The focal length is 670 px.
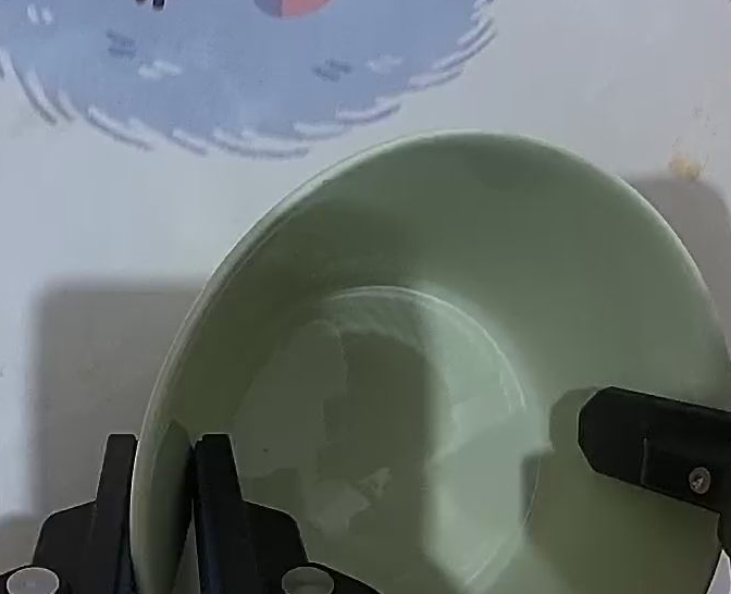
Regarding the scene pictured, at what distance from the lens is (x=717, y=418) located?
0.115m

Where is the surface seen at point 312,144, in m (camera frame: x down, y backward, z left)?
(-0.041, -0.177, 0.013)

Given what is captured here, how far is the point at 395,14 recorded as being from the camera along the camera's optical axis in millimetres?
193

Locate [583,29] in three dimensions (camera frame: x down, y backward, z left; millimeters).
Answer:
(-92, -220, -83)

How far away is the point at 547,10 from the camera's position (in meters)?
0.215

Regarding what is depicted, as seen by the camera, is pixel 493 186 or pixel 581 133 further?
pixel 581 133

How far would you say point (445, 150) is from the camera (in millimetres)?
109

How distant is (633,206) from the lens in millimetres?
117

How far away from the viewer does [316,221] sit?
112 mm

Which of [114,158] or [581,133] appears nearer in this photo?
[114,158]

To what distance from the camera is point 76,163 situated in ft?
0.507

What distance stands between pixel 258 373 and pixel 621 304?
80mm

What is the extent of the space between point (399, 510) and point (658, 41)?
0.656ft

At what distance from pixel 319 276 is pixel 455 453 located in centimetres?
5.6

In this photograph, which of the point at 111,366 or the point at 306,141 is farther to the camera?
the point at 306,141

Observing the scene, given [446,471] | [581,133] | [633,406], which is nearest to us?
[633,406]

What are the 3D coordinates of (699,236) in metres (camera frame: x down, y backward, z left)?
(-0.020, -0.222, -0.124)

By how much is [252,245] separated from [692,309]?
0.088 metres

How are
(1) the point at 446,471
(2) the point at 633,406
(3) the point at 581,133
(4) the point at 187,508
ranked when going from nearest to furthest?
(4) the point at 187,508 < (2) the point at 633,406 < (1) the point at 446,471 < (3) the point at 581,133

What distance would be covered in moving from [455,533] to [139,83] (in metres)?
0.140

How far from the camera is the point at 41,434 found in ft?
0.466

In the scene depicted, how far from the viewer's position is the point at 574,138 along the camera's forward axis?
208 millimetres

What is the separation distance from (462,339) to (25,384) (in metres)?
0.105
